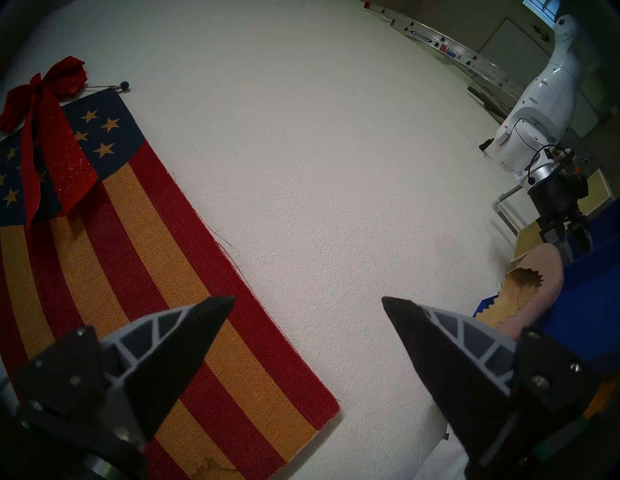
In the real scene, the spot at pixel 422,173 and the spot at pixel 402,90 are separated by 522 millimetres, point to point.
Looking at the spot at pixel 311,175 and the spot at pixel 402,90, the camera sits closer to the spot at pixel 311,175.
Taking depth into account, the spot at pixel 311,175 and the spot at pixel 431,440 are 519 millimetres apart.
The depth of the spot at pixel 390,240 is 476 millimetres.
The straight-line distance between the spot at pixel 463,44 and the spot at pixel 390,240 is 4275 millimetres.
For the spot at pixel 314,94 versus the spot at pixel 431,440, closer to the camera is the spot at pixel 431,440.
